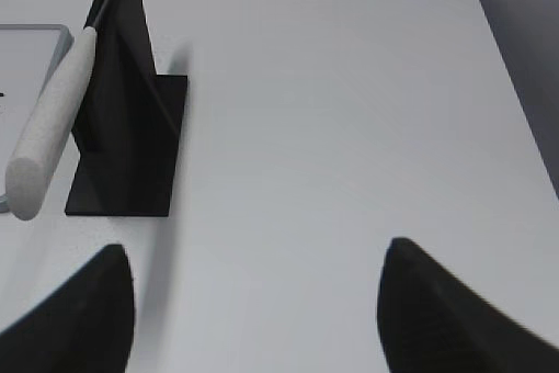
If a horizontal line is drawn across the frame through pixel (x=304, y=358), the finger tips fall above it.
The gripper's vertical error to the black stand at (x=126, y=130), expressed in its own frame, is 6.2 centimetres down.
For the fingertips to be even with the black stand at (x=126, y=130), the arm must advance 27.6 centimetres.
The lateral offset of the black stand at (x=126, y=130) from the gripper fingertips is 9.2 centimetres left.
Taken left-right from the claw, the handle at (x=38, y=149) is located 10.1 centimetres left.
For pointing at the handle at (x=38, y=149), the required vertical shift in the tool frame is down.
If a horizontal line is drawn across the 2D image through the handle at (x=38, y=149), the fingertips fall below it.
